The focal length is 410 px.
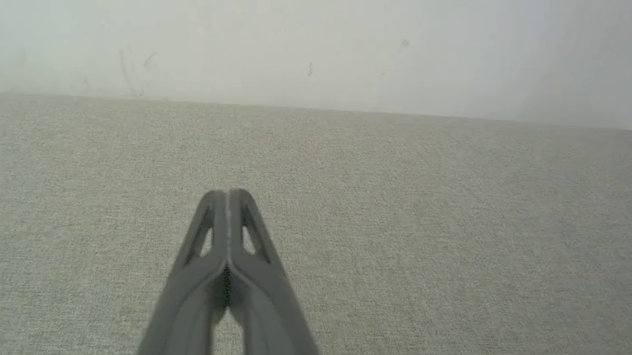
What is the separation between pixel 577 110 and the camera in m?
0.727

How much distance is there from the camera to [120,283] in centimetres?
21.9

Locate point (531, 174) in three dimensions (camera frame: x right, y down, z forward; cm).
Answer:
(18.0, -0.4, 38.4)

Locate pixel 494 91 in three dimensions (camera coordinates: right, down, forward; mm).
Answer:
(270, -133, 677)

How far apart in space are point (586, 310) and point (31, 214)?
34.3cm

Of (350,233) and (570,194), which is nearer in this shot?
(350,233)

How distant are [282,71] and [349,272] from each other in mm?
402

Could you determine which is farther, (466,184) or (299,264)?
(466,184)

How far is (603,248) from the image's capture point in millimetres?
314

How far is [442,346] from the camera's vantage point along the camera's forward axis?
0.232 m

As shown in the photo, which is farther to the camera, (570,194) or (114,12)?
(114,12)

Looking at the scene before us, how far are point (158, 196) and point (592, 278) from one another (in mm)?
285

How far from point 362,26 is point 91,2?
367 mm

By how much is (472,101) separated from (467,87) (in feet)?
0.098

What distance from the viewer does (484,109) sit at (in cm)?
69.5

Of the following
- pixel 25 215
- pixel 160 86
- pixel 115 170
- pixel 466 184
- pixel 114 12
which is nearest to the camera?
pixel 25 215

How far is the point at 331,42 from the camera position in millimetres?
578

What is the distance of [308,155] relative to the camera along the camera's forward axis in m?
0.354

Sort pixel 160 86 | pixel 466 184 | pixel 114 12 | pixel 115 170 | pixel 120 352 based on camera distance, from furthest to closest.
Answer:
pixel 160 86 → pixel 114 12 → pixel 466 184 → pixel 115 170 → pixel 120 352

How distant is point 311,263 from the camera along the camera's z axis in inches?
10.05

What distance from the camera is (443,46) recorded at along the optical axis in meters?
0.611

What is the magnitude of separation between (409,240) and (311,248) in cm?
6.7

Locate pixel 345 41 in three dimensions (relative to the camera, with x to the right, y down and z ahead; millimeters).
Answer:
(41, -190, 580)
